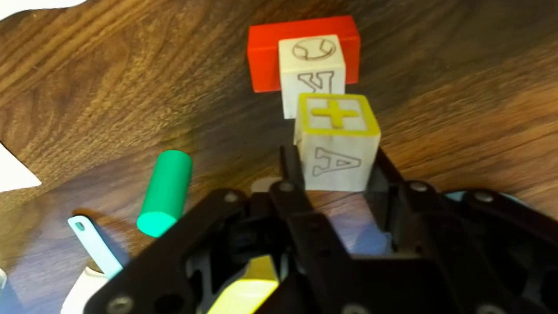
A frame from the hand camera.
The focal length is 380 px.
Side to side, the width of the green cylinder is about 2.7 centimetres.
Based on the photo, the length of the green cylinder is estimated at 6.5 centimetres.
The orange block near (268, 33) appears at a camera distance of 21.1 centimetres.
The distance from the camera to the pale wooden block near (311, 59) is 17.8 centimetres.
